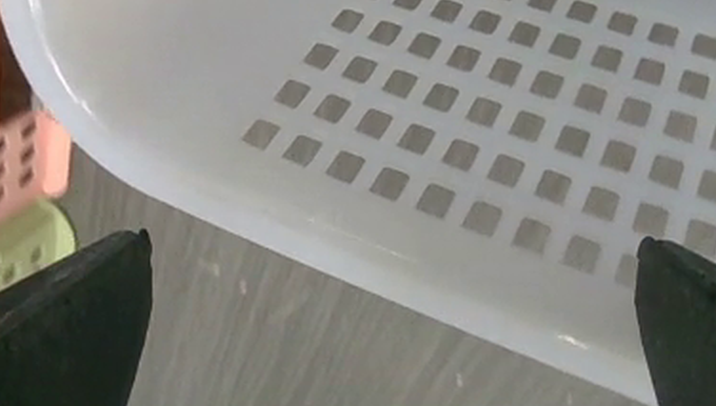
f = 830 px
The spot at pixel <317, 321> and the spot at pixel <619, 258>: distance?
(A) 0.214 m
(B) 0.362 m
A
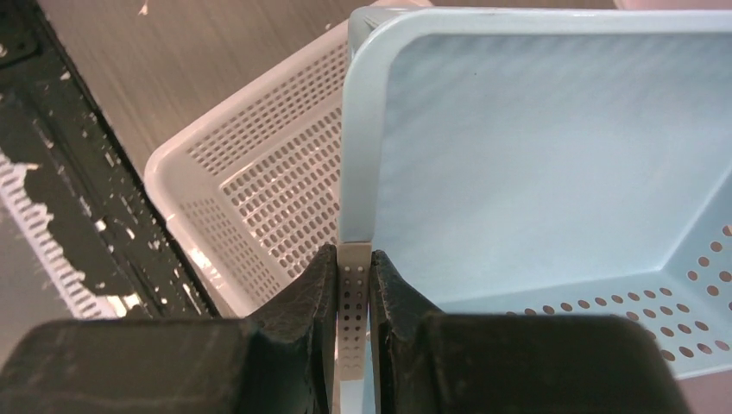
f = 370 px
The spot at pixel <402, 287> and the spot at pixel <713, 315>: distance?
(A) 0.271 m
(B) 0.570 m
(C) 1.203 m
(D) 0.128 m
A
